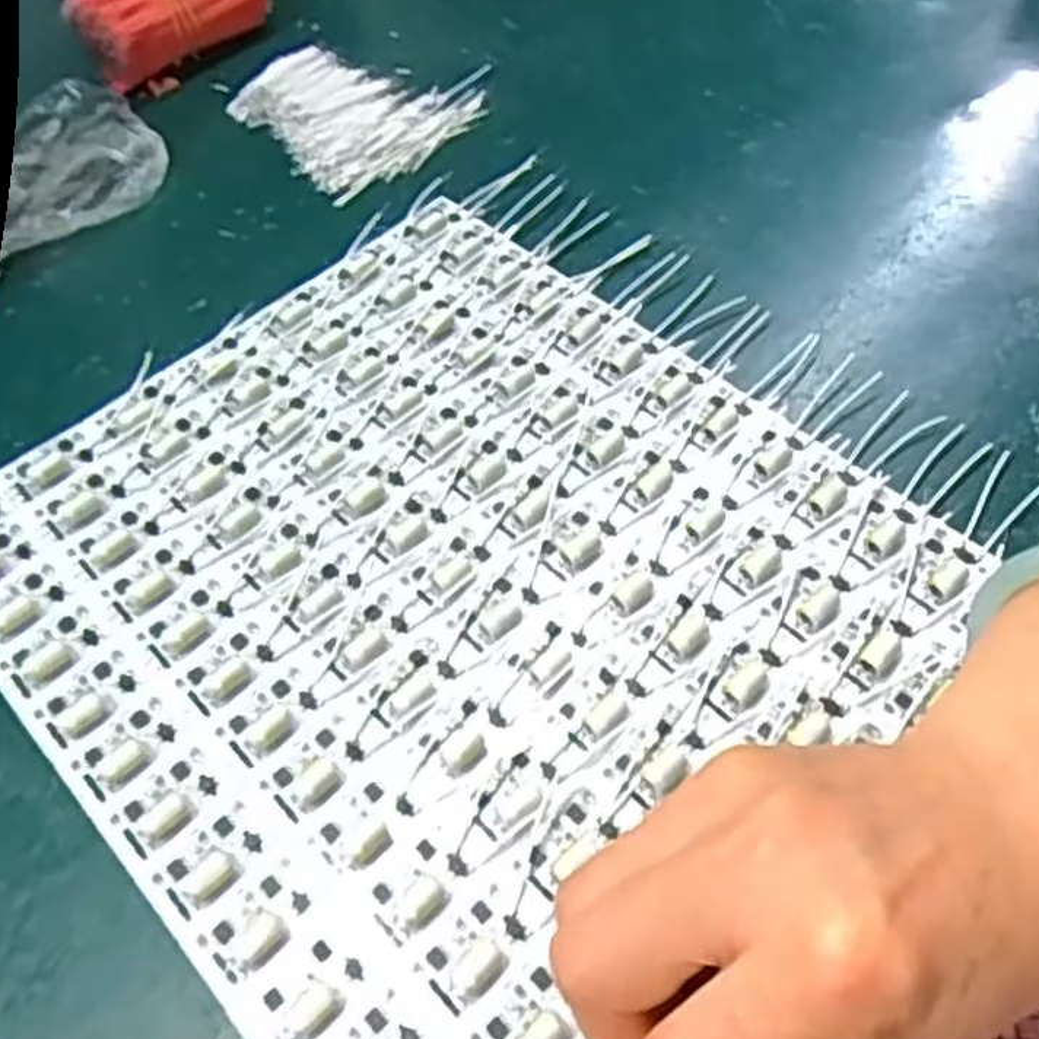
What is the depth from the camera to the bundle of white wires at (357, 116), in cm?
48.1
